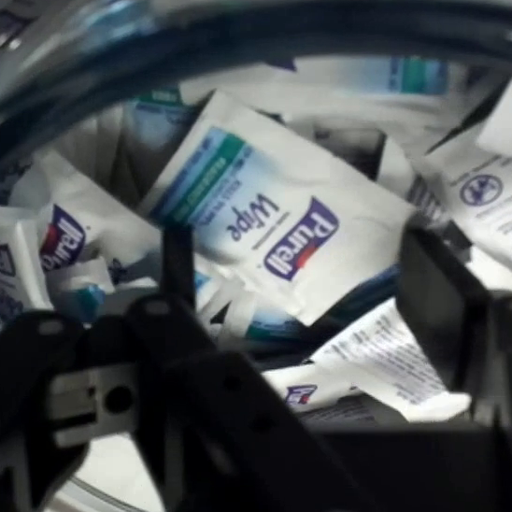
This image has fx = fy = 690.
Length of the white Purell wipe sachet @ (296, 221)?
2.3 inches
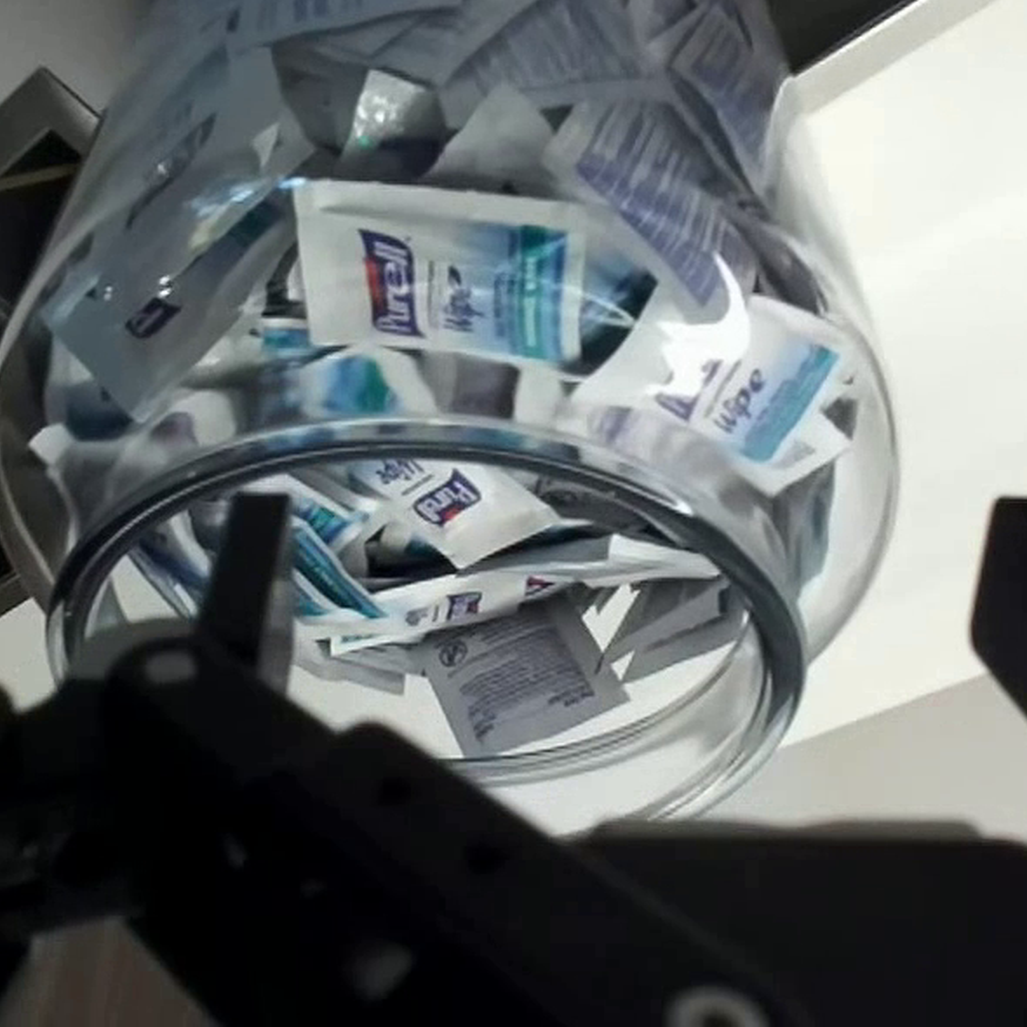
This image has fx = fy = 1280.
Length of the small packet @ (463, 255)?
2.3 inches
